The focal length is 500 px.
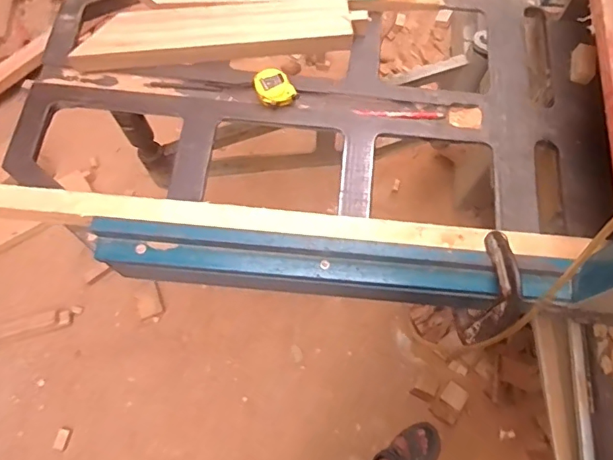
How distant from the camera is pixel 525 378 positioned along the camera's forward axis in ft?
4.39

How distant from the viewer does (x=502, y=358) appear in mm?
1325

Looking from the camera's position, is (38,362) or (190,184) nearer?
(190,184)

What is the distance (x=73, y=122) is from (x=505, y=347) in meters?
1.53

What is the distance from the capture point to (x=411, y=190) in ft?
5.36

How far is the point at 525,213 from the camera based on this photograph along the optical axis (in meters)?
0.74

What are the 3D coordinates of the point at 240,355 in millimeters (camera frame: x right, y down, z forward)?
(-185, 360, 1471)

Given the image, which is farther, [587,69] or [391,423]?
[391,423]

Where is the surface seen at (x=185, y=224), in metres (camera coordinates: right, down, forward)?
(-0.166, -0.008, 0.712)

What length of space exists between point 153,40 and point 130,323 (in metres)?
0.94

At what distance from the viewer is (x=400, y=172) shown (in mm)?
1623

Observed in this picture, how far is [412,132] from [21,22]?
1.90m

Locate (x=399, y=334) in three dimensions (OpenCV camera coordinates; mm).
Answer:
(270, 299, 1432)

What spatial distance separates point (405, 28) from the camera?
5.943ft

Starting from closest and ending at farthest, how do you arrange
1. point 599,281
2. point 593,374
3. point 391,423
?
point 599,281
point 593,374
point 391,423

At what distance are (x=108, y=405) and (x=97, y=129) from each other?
90.7 centimetres

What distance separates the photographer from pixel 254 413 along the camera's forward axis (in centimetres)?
142.3

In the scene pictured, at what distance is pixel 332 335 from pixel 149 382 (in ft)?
1.75

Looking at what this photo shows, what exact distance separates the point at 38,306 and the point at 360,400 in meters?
0.99

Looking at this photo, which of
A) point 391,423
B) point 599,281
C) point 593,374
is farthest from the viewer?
point 391,423

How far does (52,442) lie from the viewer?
143.3 cm

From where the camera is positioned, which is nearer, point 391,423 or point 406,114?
point 406,114

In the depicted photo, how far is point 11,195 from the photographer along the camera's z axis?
71.0cm
